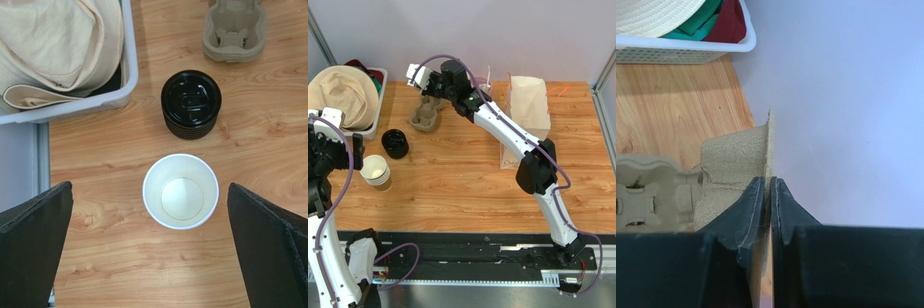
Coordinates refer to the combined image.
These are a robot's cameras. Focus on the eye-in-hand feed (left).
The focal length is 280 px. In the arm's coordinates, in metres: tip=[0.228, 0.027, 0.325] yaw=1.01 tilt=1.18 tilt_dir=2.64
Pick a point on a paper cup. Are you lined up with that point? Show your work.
Paper cup: at (180, 191)
Where the gripper would land if lowered vertically: (176, 221)
Error right in the image ≈ 0.004 m
Error up in the image ≈ 0.047 m
Image right, in the arm's axes = (cos(yaw), sin(yaw)) = (cos(1.01), sin(1.01)) = (0.532, 0.847)
Image up, in the arm's axes = (-sin(yaw), cos(yaw)) = (-0.847, 0.532)
Move = error right * image right + error up * image up = 0.004 * (0.532, 0.847) + 0.047 * (-0.847, 0.532) = (-0.038, 0.028) m
Target = tip + move = (0.228, 0.027) + (-0.038, 0.028) = (0.190, 0.055) m
Distance to move = sqrt((-0.038)^2 + 0.028^2) = 0.047 m
Lined up (within 0.02 m)? 0.047 >= 0.02, so no
